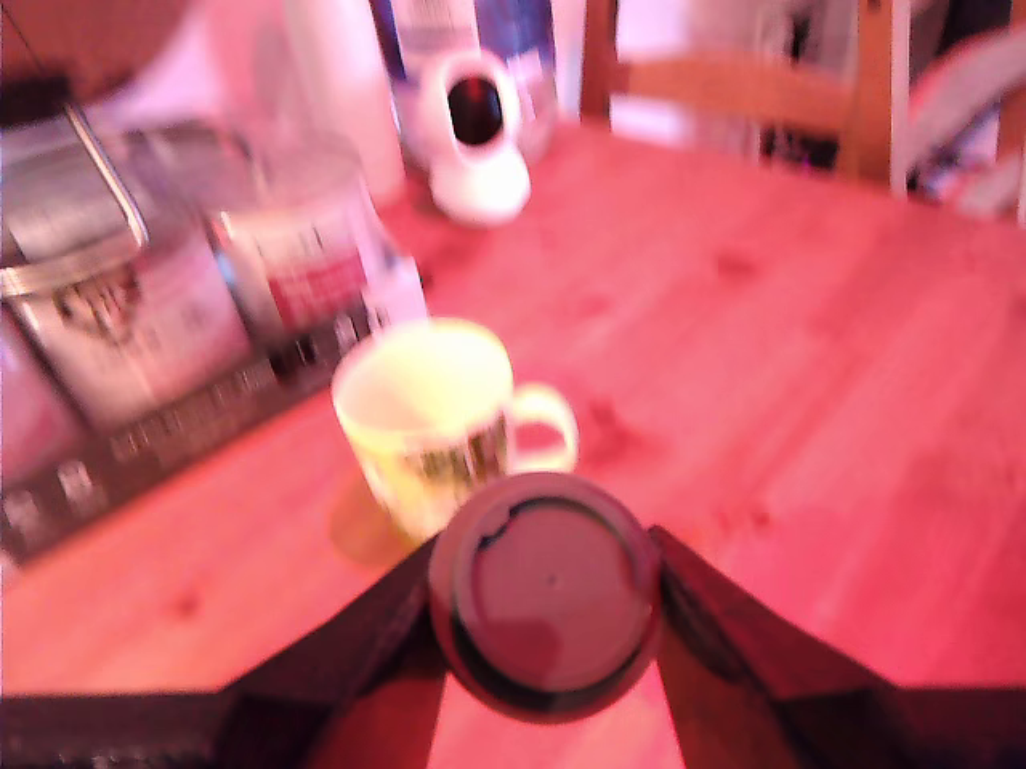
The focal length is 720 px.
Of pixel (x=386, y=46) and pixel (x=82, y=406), pixel (x=82, y=406) is lower.
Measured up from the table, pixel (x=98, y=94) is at 0.193 metres.
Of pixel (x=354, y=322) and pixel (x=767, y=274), pixel (x=354, y=322) is higher.
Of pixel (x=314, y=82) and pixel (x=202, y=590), pixel (x=314, y=82) is higher.
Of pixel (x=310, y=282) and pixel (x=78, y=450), pixel (x=310, y=282) is higher.
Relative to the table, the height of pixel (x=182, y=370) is 0.064 metres.
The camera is 0.296 metres above the table.
